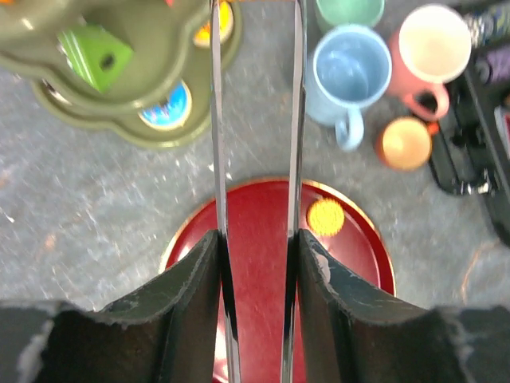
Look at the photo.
To bring the orange cup to the middle of the view, should the viewport pan right or left?
right
The pink mug would end up on which side, right or left, if the picture were turned through 180°?
left
